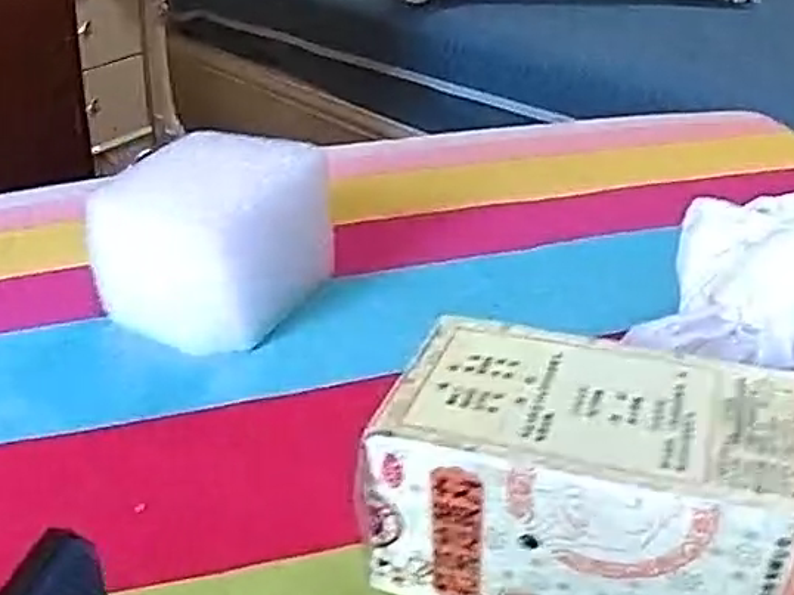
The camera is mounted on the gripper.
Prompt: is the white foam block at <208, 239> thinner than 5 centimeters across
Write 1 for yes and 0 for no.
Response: 0

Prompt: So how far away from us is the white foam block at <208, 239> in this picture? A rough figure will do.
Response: Around 0.27 meters.

